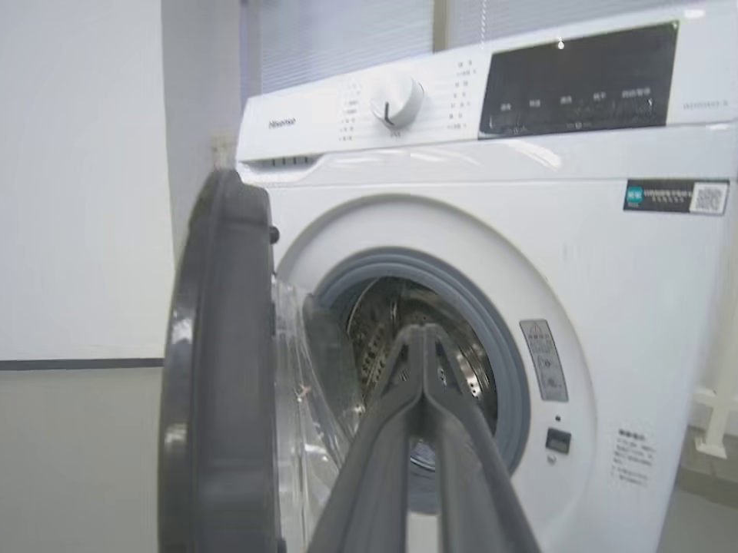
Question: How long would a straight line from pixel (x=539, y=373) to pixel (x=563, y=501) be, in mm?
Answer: Somewhere around 112 mm.

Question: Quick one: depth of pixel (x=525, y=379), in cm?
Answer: Roughly 31.9 cm from the viewpoint.

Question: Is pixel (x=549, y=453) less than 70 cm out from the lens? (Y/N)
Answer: Y

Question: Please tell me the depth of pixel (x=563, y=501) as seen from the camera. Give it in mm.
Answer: It's 308 mm away.

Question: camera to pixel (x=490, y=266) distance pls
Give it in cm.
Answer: Around 32.4 cm.

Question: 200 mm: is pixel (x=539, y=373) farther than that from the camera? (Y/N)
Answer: Y

